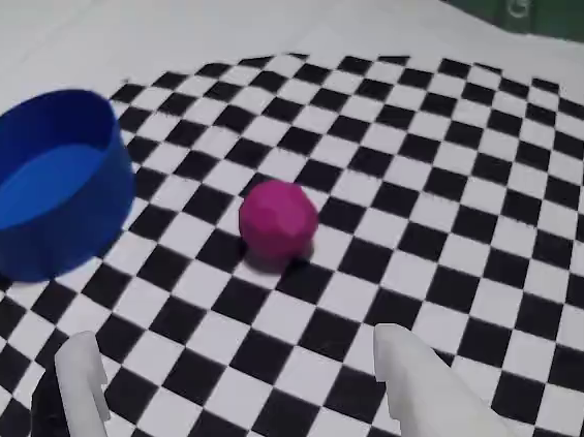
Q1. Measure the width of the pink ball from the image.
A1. About 3.2 cm

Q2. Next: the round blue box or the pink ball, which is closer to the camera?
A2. The pink ball

